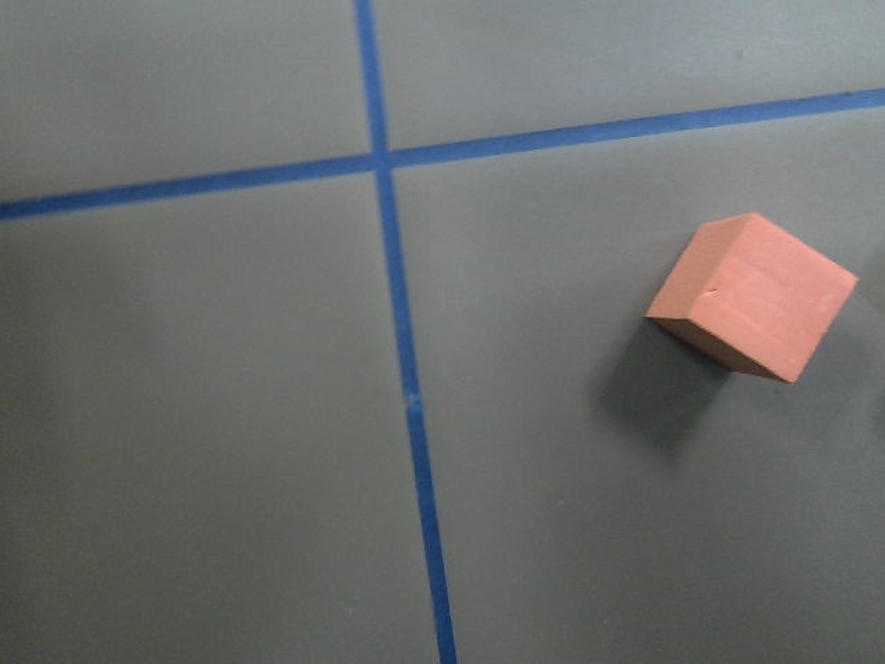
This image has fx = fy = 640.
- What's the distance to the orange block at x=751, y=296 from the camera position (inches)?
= 12.0
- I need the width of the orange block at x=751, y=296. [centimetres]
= 8.0
